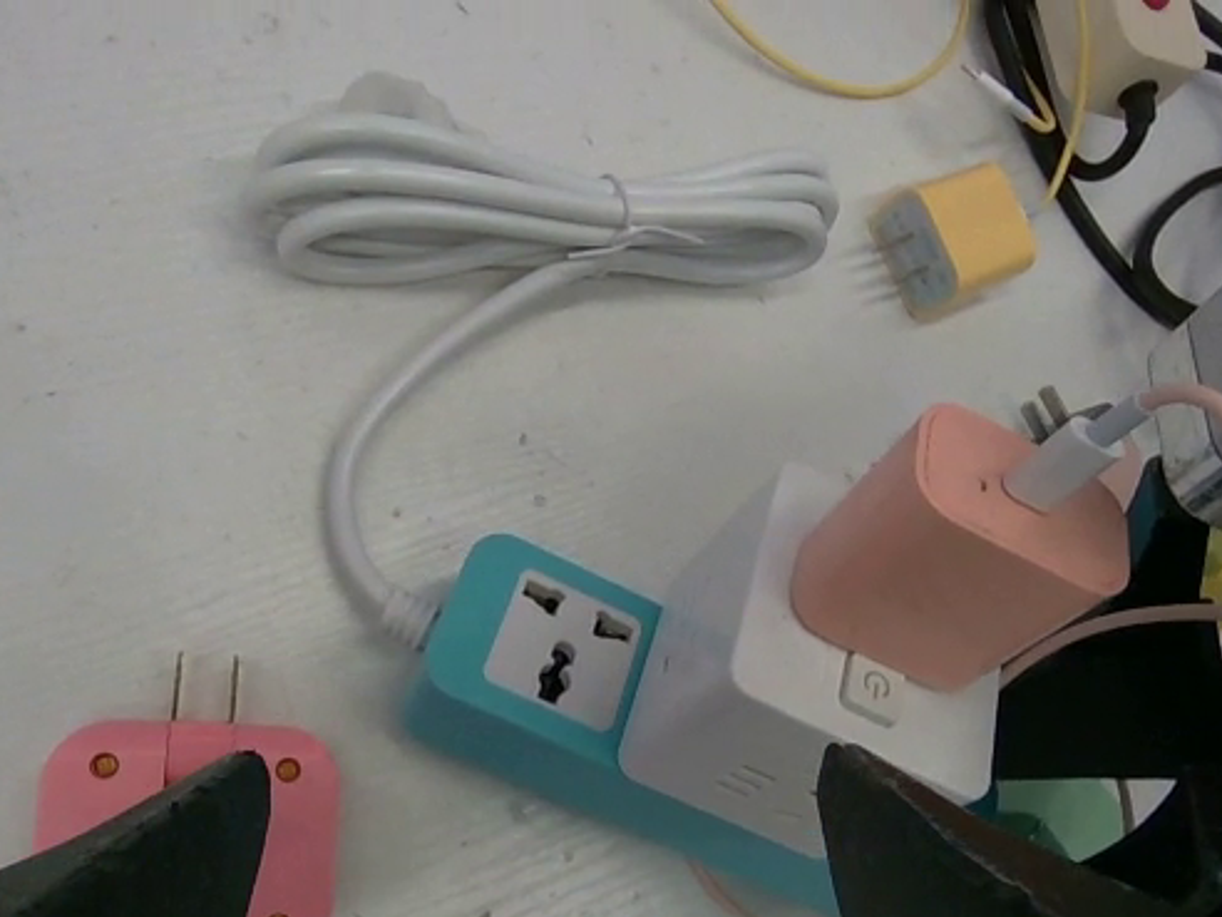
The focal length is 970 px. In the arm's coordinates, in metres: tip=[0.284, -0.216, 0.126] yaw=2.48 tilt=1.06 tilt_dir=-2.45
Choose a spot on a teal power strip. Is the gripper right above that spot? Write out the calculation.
Teal power strip: at (460, 714)
Where the gripper would land: (401, 770)
Offset right in the picture: about 0.006 m
Offset up in the picture: about 0.012 m
Picture right, in the arm's axes = (cos(yaw), sin(yaw)) = (cos(2.48), sin(2.48)) = (-0.789, 0.614)
Picture up, in the arm's axes = (-sin(yaw), cos(yaw)) = (-0.614, -0.789)
Move = offset right * picture right + offset up * picture up = 0.006 * (-0.789, 0.614) + 0.012 * (-0.614, -0.789) = (-0.012, -0.006) m
Target = tip + move = (0.284, -0.216) + (-0.012, -0.006) = (0.272, -0.222) m
Length of the move = sqrt((-0.012)^2 + (-0.006)^2) = 0.013 m
Lined up (within 0.02 m)? 0.013 < 0.02, so yes
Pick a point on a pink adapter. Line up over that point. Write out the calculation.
Pink adapter: at (935, 572)
Where the gripper would land: (401, 770)
Offset right in the picture: about 0.062 m
Offset up in the picture: about 0.032 m
Picture right, in the arm's axes = (cos(yaw), sin(yaw)) = (cos(2.48), sin(2.48)) = (-0.789, 0.614)
Picture up, in the arm's axes = (-sin(yaw), cos(yaw)) = (-0.614, -0.789)
Move = offset right * picture right + offset up * picture up = 0.062 * (-0.789, 0.614) + 0.032 * (-0.614, -0.789) = (-0.069, 0.013) m
Target = tip + move = (0.284, -0.216) + (-0.069, 0.013) = (0.215, -0.203) m
Length of the move = sqrt((-0.069)^2 + 0.013^2) = 0.070 m
Lined up before the move (within 0.02 m)? 0.070 >= 0.02, so no
